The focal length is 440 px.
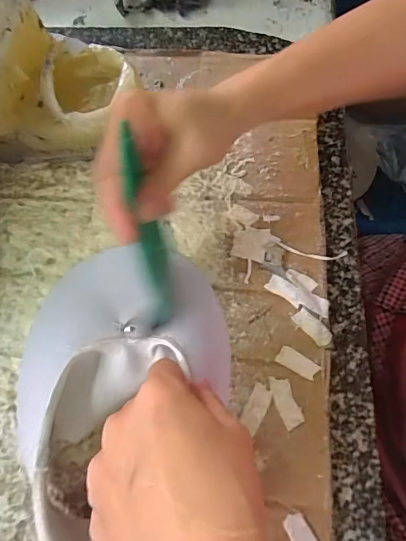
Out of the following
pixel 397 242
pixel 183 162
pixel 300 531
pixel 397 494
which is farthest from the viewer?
pixel 397 242

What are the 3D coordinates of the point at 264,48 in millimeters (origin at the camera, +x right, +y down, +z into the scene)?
(56, -202, 376)

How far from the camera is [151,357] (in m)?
0.28

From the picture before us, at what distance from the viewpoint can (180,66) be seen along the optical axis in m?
0.36

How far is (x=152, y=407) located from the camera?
19.6 centimetres

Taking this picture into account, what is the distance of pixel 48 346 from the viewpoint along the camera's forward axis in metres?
0.30

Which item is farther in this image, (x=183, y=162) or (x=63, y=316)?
(x=63, y=316)

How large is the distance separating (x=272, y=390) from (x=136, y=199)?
0.15 metres

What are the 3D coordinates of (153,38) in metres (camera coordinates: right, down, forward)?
(-0.046, -0.217, 0.384)

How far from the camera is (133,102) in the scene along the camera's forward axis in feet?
0.72

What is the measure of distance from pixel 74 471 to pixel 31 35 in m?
0.29

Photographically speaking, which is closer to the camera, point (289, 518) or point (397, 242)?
point (289, 518)

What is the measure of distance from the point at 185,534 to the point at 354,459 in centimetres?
15.3

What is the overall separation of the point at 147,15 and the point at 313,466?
415 millimetres

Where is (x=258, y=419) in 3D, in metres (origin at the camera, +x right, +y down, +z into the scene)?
(0.033, 0.087, 0.287)

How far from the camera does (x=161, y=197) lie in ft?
0.78

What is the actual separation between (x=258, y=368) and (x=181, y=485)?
128 millimetres

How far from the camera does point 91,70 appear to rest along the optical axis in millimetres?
330

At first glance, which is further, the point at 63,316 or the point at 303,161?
the point at 303,161

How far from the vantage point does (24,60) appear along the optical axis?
30.0cm

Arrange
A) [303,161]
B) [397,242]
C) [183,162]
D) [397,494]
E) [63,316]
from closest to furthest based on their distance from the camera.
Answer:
[183,162], [63,316], [303,161], [397,494], [397,242]

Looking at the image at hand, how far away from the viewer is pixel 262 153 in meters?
0.34

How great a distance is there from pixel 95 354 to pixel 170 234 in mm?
95
